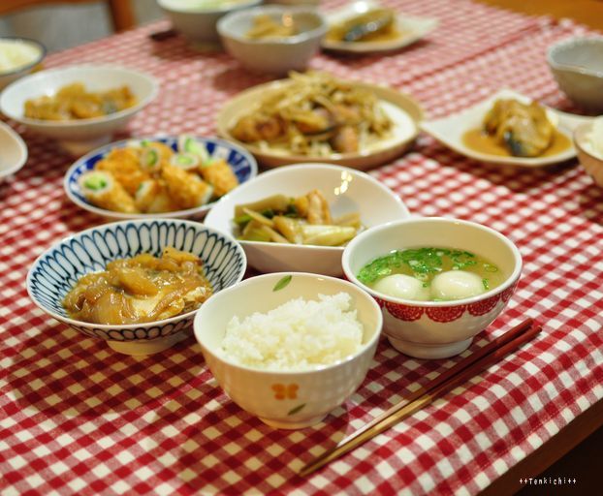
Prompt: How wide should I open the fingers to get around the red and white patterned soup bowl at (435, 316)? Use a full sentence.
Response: A gripper closing on the red and white patterned soup bowl at (435, 316) needs an opening of about 110 mm.

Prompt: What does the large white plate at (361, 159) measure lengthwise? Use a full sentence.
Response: A ruler laid along the large white plate at (361, 159) would read about 186 mm.

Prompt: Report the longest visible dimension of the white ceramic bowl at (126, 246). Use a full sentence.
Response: The longest measurement of the white ceramic bowl at (126, 246) is around 153 mm.

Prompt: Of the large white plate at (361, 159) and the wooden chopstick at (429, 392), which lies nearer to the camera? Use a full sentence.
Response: In the comparison between the large white plate at (361, 159) and the wooden chopstick at (429, 392), the closer to the camera is the wooden chopstick.

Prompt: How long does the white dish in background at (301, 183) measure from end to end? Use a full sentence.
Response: The span of the white dish in background at (301, 183) along its longest direction is 150 mm.

